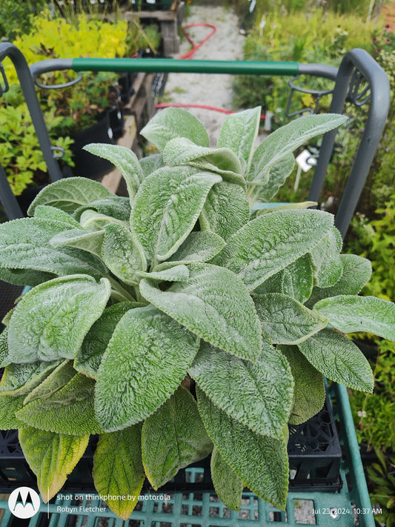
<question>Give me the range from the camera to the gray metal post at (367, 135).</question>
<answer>86.5 cm</answer>
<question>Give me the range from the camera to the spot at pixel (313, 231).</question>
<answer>72.0 cm</answer>
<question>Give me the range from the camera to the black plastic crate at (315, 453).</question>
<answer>79.0 cm</answer>
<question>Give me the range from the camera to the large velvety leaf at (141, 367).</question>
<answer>67.9 cm</answer>
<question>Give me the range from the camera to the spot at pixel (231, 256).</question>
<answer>76.4 cm</answer>
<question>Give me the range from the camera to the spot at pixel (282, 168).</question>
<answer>88.6 cm</answer>
